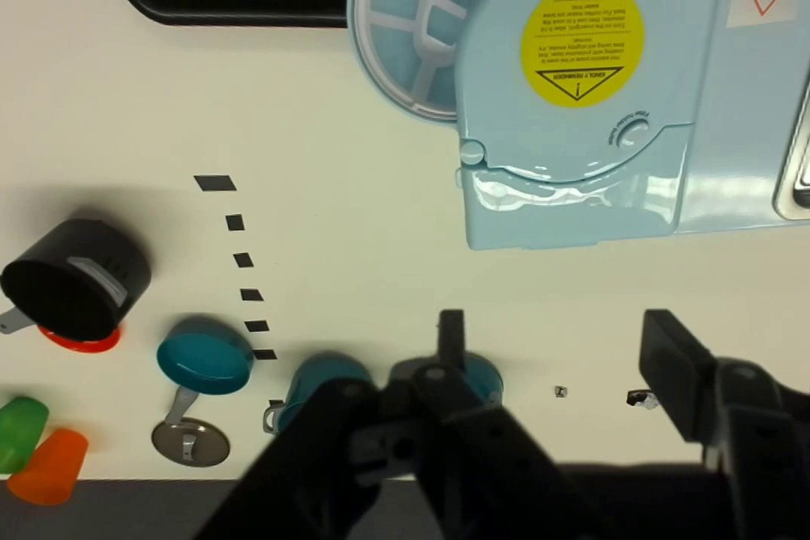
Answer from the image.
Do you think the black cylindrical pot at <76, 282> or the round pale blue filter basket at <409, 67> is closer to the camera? The round pale blue filter basket
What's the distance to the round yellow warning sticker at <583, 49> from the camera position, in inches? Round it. 12 in
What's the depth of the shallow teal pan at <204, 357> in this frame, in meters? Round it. 0.71 m
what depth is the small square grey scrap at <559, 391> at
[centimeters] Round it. 77 cm
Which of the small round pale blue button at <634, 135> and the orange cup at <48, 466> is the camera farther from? The orange cup
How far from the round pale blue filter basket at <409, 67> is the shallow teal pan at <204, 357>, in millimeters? 528 mm
